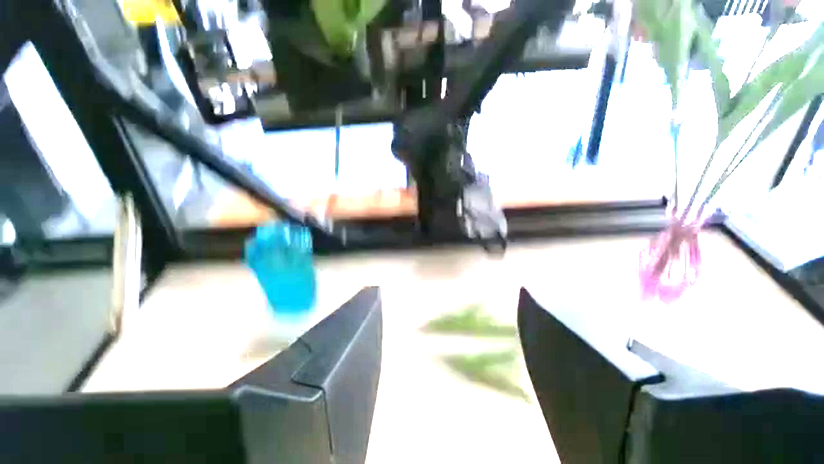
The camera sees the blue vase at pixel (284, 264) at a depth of 426 mm.
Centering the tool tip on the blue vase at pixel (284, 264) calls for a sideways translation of 150 mm left.
